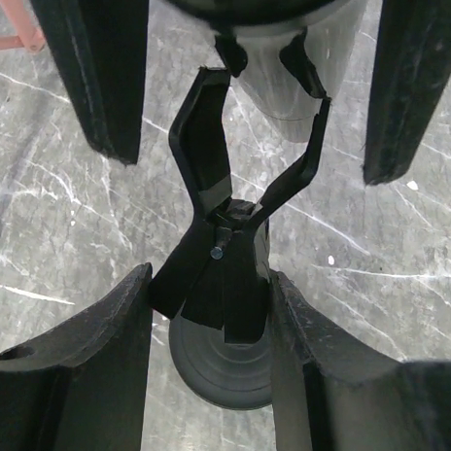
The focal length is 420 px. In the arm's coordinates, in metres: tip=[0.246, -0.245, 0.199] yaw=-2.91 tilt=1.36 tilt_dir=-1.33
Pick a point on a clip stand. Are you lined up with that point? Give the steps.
Clip stand: at (211, 281)
Spot straight below the gripper: (215, 279)
Error right in the picture ≈ 0.001 m
Error up in the picture ≈ -0.005 m
Picture right, in the arm's axes = (cos(yaw), sin(yaw)) = (cos(-2.91), sin(-2.91)) = (-0.973, -0.230)
Picture up, in the arm's axes = (-sin(yaw), cos(yaw)) = (0.230, -0.973)
Move = error right × picture right + error up × picture up = 0.001 × (-0.973, -0.230) + (-0.005) × (0.230, -0.973) = (-0.002, 0.005) m
Goal = tip + move = (0.246, -0.245) + (-0.002, 0.005) = (0.244, -0.240) m
Length of the move = √((-0.002)² + 0.005²) = 0.005 m
Lined up (within 0.02 m)? 0.005 < 0.02, so yes
